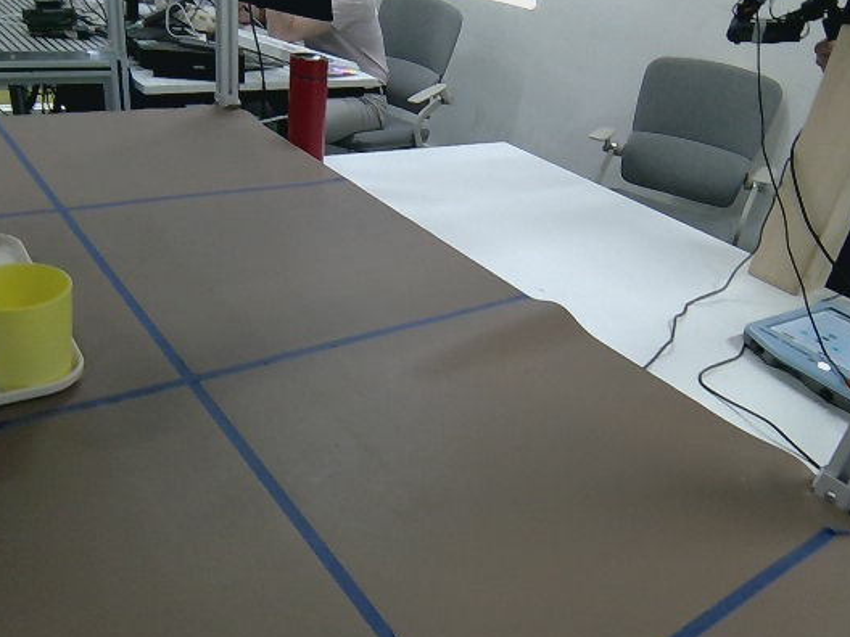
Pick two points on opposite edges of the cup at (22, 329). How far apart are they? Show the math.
Physical size ≈ 9.8 cm
Endpoints: (11, 265), (33, 385)
Size in the image = √((33 - 11)² + (385 - 265)²) = 122 px
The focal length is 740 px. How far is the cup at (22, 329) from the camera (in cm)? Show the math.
Depth = focal length · physical size / size in the image = 740 · 9.8 / 122 = 59.4 cm
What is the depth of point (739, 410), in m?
0.904
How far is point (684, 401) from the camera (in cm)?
70.3
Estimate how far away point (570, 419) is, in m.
0.655
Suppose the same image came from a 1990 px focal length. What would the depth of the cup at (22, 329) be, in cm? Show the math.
Depth = focal length · physical size / size in the image = 1990 · 9.8 / 122 = 159.9 cm
